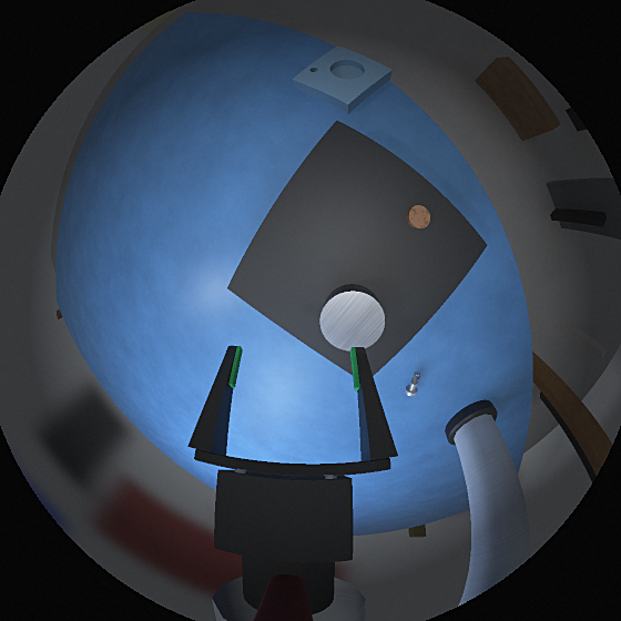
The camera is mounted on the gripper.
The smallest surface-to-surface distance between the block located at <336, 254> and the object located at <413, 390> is 6 cm.
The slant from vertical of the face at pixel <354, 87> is 90°.
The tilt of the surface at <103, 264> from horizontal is 0°.
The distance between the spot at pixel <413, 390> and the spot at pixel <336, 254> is 18 cm.
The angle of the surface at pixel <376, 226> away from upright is 90°.
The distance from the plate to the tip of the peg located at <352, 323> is 2 cm.
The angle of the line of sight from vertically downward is 23°.
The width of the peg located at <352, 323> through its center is 4 cm.
